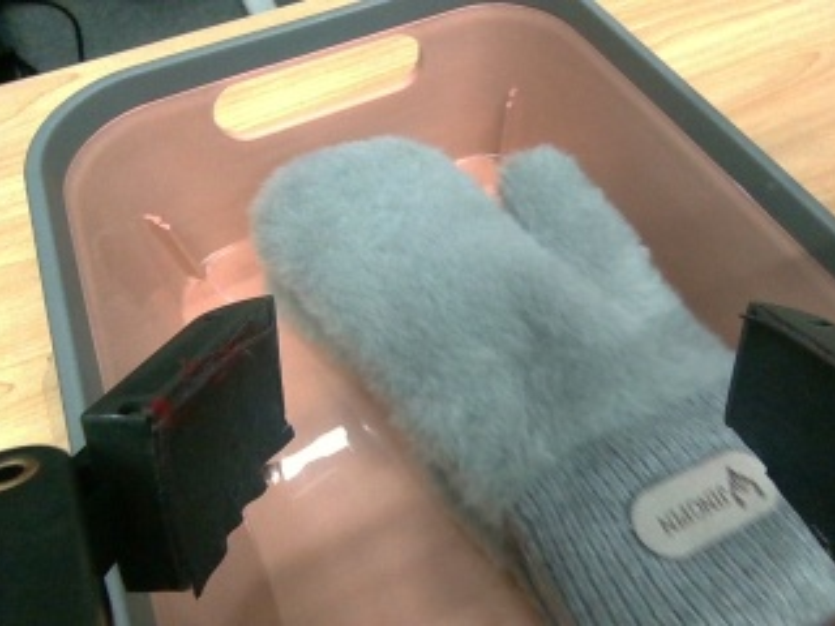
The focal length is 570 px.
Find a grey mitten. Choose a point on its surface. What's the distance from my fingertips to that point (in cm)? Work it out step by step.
Where the fingertips would meet: at (502, 351), depth: about 11.4 cm
Grey mitten: at (504, 319), depth: about 16.4 cm
Ahead = object depth - fingertip depth = 16.4 - 11.4 = 5.0 cm
Right of the fingertips: about 0.5 cm
Down from the fingertips: about -0.6 cm
Straight-line distance = sqrt(ahead^2 + right^2 + down^2) = sqrt(5.0^2 + 0.5^2 + (-0.6)^2) = 5.1 cm
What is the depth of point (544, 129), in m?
0.252
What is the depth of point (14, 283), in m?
0.242
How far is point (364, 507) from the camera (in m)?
0.195
